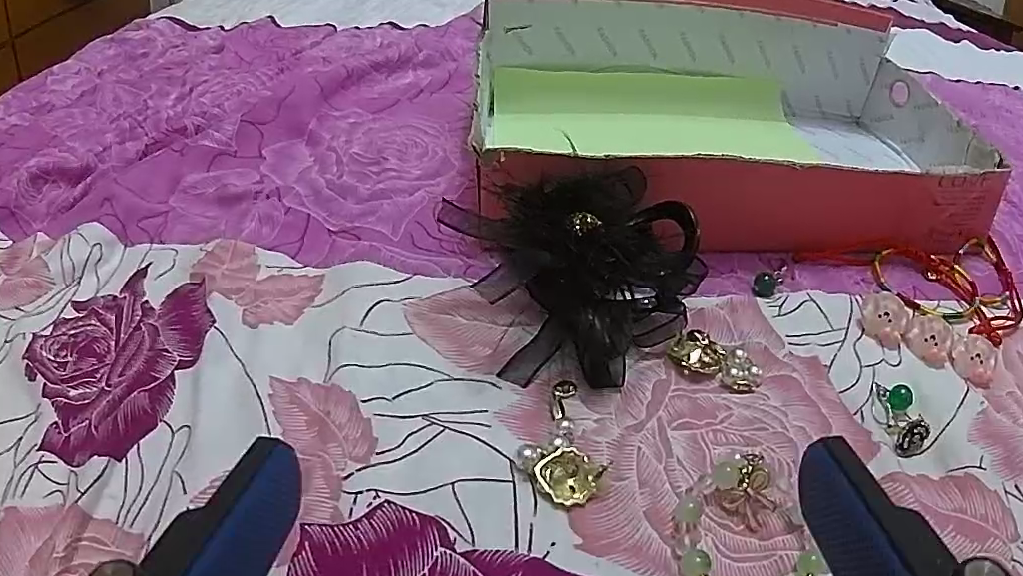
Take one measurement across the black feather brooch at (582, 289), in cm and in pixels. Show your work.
Actual size ≈ 7.9 cm
Edge pixels: (557, 176), (606, 391)
Size in the image = √((606 − 557)² + (391 − 176)²) = 221 px
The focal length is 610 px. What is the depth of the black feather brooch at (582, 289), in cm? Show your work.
Distance = focal length × actual size ÷ size in the image = 610 × 7.9 ÷ 221 = 21.8 cm
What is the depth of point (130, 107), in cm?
35.6
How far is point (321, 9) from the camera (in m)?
0.615
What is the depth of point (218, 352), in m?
0.187
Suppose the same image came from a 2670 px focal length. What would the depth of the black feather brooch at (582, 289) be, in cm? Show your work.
Distance = focal length × actual size ÷ size in the image = 2670 × 7.9 ÷ 221 = 95.4 cm
